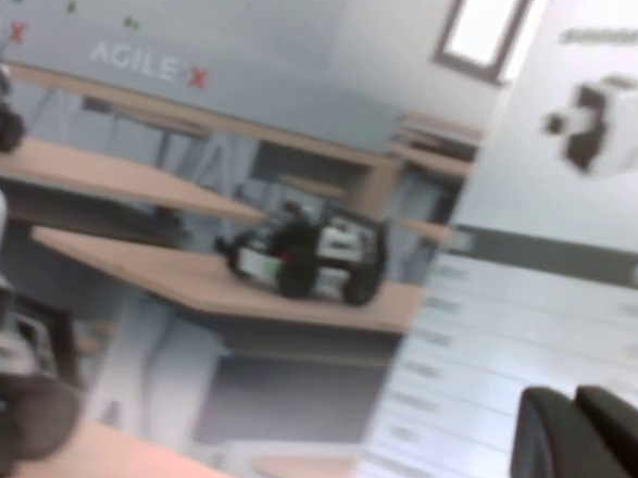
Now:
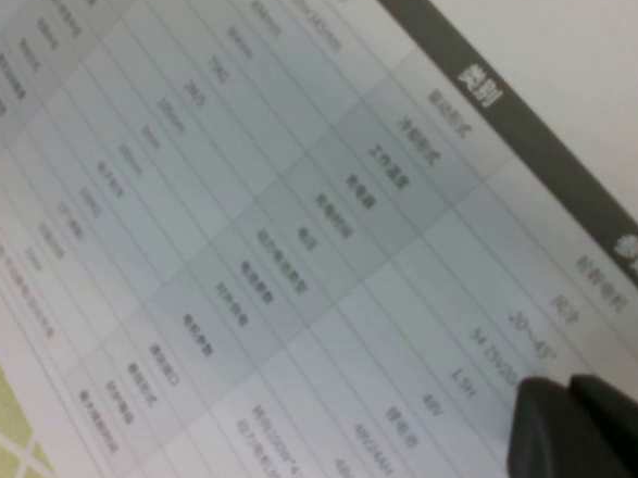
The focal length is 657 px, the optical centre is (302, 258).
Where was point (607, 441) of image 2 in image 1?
on the gripper
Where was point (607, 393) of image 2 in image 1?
on the gripper
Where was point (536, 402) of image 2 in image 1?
on the gripper
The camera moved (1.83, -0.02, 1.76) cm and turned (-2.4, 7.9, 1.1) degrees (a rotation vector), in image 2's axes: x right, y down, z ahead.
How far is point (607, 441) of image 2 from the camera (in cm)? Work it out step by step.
In image 1: it moves with the camera, so can't triangulate
Estimated depth ≈ 9.8 cm
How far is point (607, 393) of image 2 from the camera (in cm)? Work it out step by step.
In image 1: it moves with the camera, so can't triangulate
Estimated depth ≈ 11.1 cm
